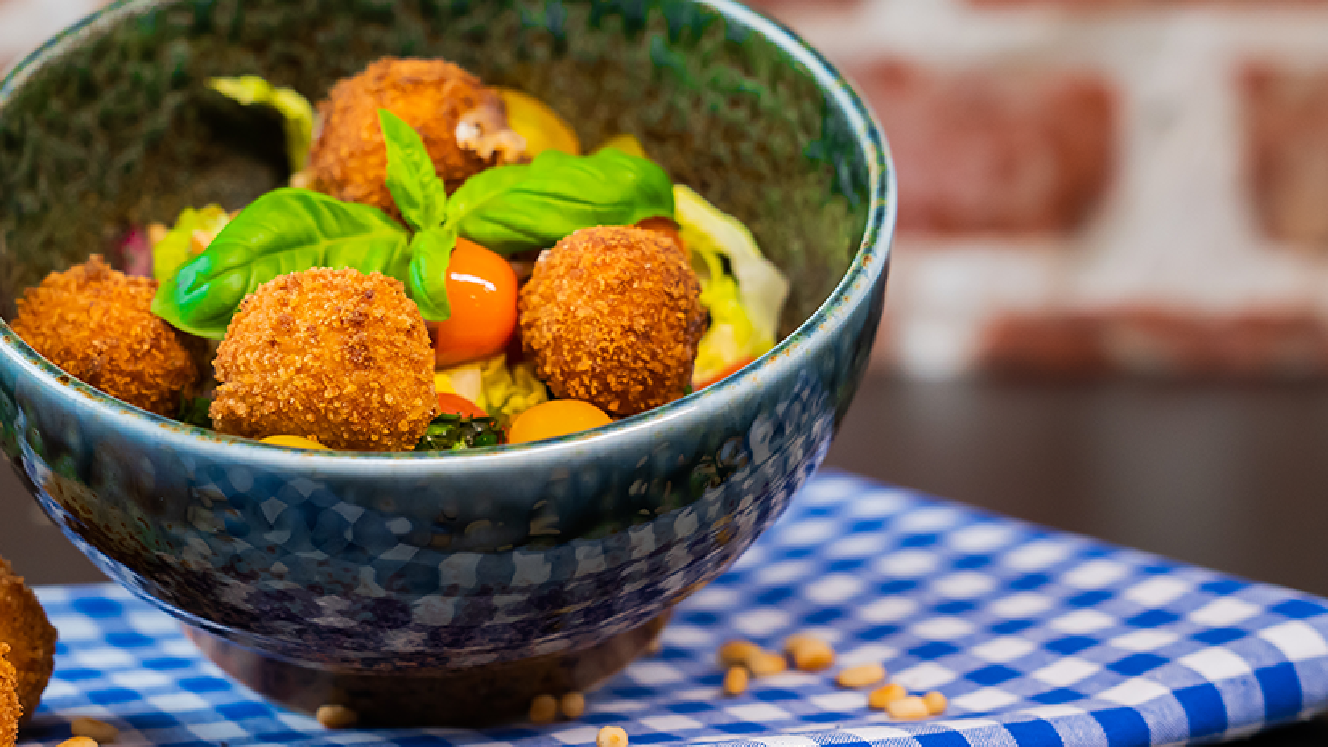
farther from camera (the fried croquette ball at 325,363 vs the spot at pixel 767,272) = the spot at pixel 767,272
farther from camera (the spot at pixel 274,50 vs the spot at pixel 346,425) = the spot at pixel 274,50
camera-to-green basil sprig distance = 0.449 m
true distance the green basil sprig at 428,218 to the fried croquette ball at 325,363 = 0.053 m
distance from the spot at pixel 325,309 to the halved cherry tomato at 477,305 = 0.037 m
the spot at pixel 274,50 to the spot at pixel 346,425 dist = 0.119 m
